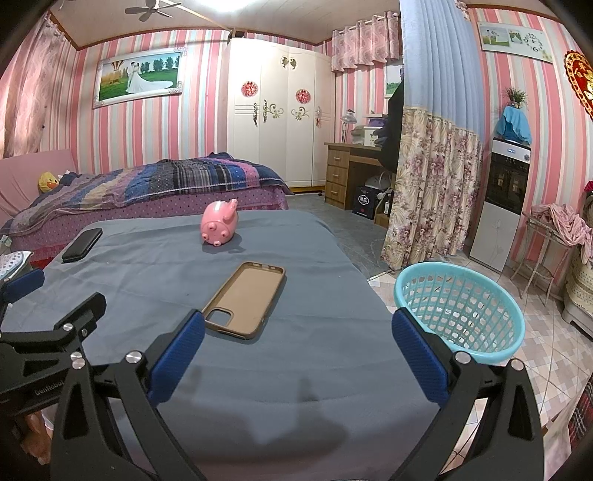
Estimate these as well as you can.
The point at (434, 292) — depth? (Unit: inches) Number only.
Answer: 15.9
Which is at less depth: the worktop at (296, 370) or the phone case at (246, 300)?
Answer: worktop
Tell me the distance from the viewpoint to the point at (328, 201). (Unit: inches) Number only.
Answer: 107.9
closest to cam between the point at (393, 64) and the basket at (459, 306)?
Answer: basket at (459, 306)
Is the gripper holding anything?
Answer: No, the gripper is open and isn't holding anything.
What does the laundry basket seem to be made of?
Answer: It seems to be made of plastic.
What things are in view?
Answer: Piggy bank, phone case, phone, basket, bed, wardrobe, curtains, water dispenser
